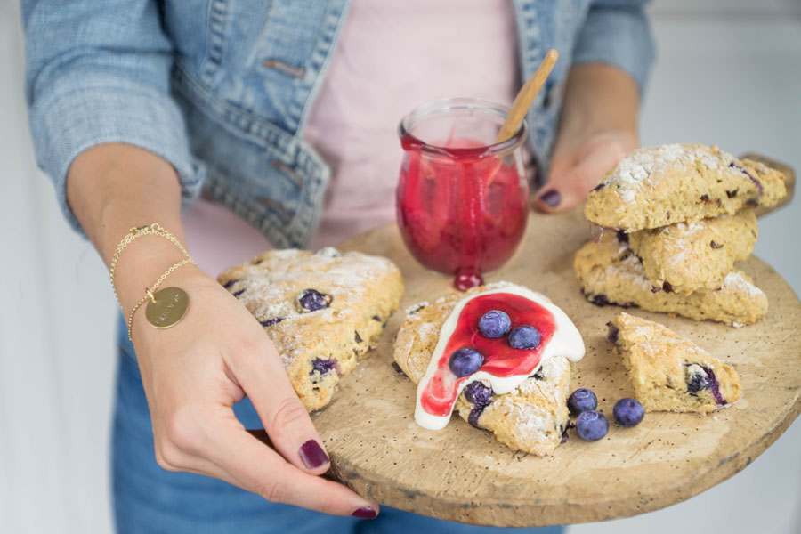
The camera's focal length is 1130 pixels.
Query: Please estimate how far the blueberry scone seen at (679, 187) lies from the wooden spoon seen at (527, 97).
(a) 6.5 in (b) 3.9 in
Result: (b)
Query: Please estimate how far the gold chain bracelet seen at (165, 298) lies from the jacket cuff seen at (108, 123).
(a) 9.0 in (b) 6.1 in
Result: (b)
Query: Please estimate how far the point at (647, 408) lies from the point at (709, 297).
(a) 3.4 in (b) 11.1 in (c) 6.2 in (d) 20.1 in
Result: (a)
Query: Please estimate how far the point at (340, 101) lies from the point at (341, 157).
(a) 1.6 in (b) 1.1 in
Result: (a)
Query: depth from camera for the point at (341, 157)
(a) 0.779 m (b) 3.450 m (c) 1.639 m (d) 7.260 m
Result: (a)
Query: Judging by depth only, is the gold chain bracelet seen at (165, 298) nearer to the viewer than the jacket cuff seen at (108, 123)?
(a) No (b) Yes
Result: (b)
